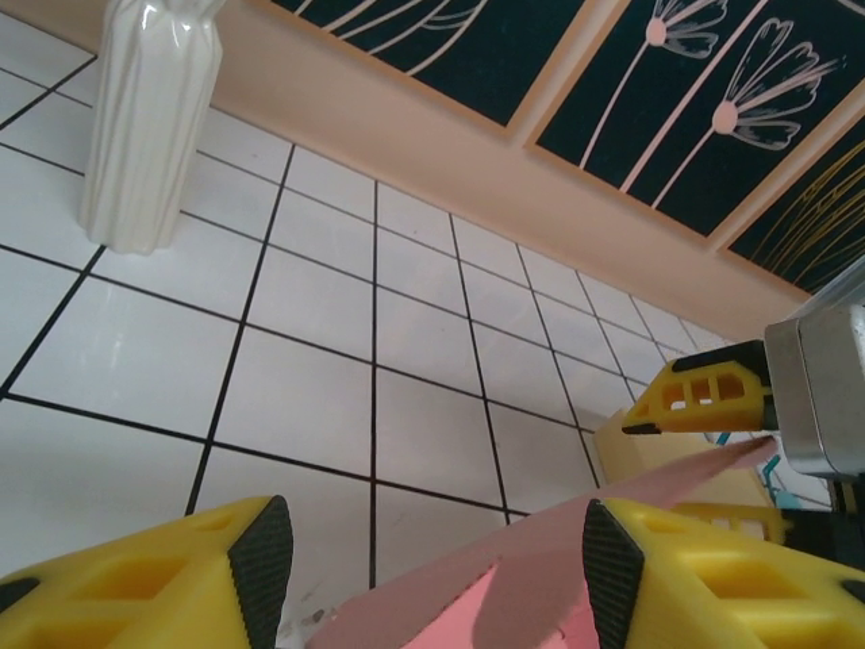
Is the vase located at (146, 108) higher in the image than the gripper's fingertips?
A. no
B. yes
B
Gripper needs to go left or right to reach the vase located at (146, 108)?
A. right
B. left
B
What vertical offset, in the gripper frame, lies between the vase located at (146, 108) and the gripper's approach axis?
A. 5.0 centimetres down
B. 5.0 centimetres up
B
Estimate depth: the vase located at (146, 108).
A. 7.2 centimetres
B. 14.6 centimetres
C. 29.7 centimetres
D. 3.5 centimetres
C
